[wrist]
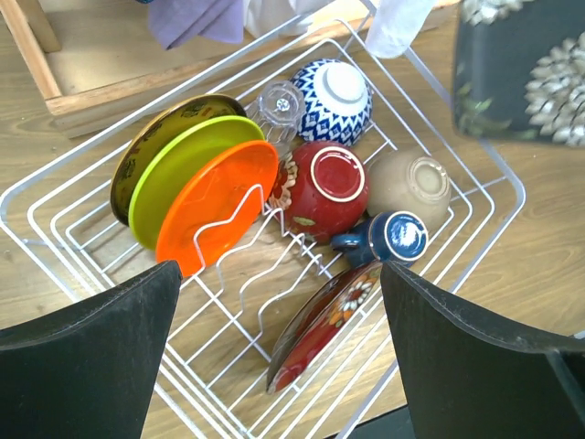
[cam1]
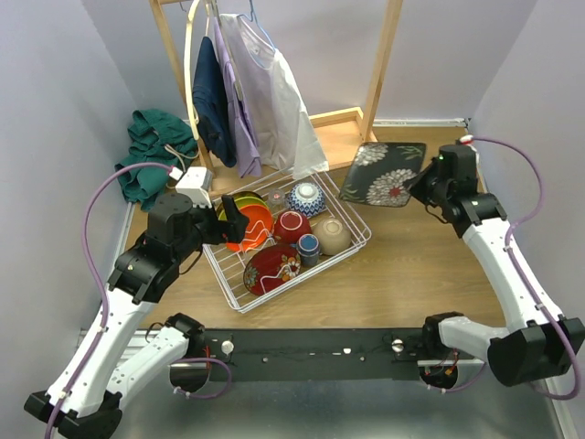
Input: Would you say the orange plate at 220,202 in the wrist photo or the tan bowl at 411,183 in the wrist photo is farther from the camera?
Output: tan bowl
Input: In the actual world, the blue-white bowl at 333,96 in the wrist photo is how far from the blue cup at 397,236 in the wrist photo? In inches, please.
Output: 6.8
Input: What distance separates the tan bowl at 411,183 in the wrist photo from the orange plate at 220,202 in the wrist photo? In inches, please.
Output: 8.3
